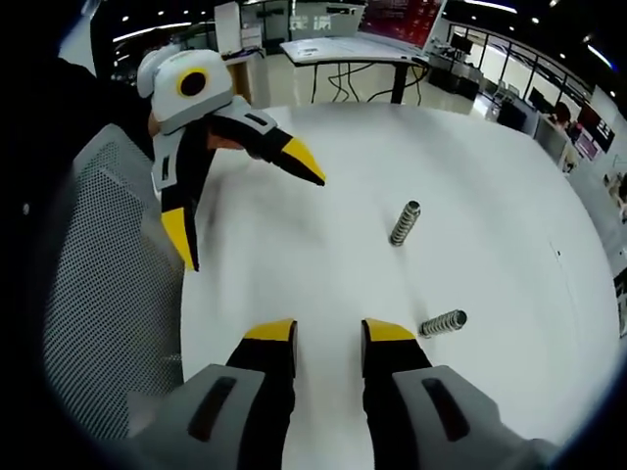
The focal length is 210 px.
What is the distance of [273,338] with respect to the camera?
0.086 meters

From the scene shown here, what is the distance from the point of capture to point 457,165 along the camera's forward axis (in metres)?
0.297

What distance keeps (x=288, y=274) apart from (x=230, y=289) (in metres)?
0.059

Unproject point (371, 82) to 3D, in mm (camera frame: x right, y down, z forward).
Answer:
(761, -2253, 2507)

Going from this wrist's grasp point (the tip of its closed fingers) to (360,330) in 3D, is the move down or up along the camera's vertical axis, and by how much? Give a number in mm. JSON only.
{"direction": "down", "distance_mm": 23}

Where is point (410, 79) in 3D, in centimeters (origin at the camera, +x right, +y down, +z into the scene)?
(177.3, -300.3, 303.4)

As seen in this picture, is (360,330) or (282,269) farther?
(282,269)

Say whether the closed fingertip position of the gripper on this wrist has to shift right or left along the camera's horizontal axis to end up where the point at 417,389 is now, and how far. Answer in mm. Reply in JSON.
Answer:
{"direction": "right", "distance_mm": 25}

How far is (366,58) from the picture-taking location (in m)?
0.258

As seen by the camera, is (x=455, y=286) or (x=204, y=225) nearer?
(x=455, y=286)

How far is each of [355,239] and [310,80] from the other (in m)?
3.416

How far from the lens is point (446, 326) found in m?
0.119

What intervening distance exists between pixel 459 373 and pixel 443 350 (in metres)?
0.034

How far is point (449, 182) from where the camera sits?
26.9 centimetres

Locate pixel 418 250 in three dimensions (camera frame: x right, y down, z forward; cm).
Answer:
(10.4, 2.1, 20.4)

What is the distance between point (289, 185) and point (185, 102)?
0.164 metres

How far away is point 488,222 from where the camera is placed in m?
0.225

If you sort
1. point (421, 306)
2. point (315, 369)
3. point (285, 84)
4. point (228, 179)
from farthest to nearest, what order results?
point (285, 84), point (228, 179), point (421, 306), point (315, 369)

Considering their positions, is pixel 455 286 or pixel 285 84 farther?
pixel 285 84

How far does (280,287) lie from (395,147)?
0.284 meters

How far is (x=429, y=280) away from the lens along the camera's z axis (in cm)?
18.4

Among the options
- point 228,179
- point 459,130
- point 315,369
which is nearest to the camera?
point 315,369

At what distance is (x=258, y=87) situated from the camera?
6.454 ft

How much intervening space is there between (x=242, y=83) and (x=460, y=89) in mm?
4236

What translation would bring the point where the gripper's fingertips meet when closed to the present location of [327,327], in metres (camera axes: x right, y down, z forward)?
(0.001, 0.020, 0.037)

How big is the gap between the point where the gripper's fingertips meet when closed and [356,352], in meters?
0.052

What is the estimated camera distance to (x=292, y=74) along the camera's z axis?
2.864 meters
